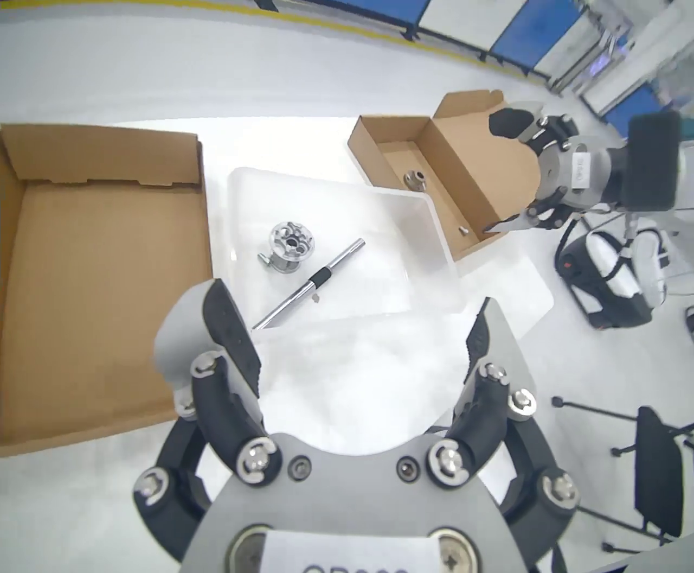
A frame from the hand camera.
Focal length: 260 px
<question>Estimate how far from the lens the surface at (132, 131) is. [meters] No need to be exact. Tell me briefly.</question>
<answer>In this image, the depth of the surface at (132, 131) is roughly 0.29 meters.</answer>
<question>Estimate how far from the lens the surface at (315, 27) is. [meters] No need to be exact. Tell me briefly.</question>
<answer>In this image, the depth of the surface at (315, 27) is roughly 1.68 meters.</answer>
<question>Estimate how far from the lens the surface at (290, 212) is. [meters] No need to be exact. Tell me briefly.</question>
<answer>In this image, the depth of the surface at (290, 212) is roughly 0.39 meters.</answer>
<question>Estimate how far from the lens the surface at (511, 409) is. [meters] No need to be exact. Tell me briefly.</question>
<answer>In this image, the depth of the surface at (511, 409) is roughly 0.08 meters.</answer>
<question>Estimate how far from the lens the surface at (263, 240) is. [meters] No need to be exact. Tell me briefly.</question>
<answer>In this image, the depth of the surface at (263, 240) is roughly 0.39 meters.</answer>
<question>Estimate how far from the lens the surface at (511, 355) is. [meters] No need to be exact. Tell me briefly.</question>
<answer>In this image, the depth of the surface at (511, 355) is roughly 0.09 meters.</answer>
